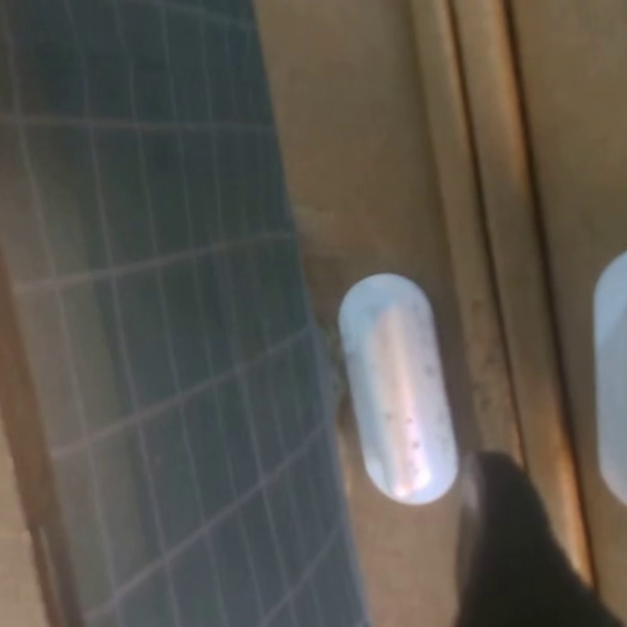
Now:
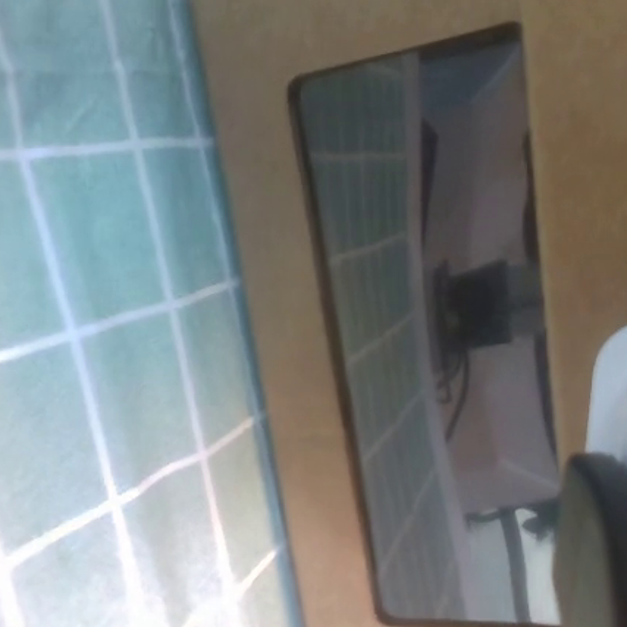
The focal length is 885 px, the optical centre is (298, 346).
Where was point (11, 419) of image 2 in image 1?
out of view
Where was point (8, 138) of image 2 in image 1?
out of view
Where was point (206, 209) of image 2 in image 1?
out of view
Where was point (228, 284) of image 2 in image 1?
out of view
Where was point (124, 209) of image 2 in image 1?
out of view
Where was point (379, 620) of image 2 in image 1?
out of view
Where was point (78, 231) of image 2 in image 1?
out of view
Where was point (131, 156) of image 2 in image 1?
out of view
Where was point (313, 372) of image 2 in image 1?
out of view
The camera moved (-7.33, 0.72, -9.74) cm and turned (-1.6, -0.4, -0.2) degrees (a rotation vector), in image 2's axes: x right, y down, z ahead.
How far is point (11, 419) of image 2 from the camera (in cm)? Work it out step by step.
Match in image 1: out of view, so can't triangulate
Estimated depth: about 22.0 cm
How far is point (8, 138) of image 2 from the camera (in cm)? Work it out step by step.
Match in image 1: out of view, so can't triangulate
Estimated depth: about 22.8 cm
